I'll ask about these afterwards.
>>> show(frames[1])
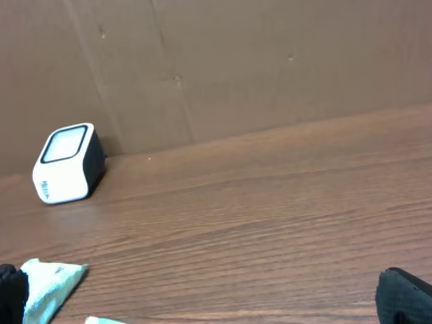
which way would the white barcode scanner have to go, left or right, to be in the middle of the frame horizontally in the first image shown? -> right
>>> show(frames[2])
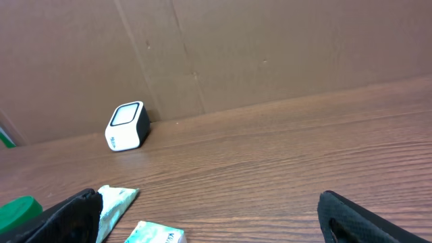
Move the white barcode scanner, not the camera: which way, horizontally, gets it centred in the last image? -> right
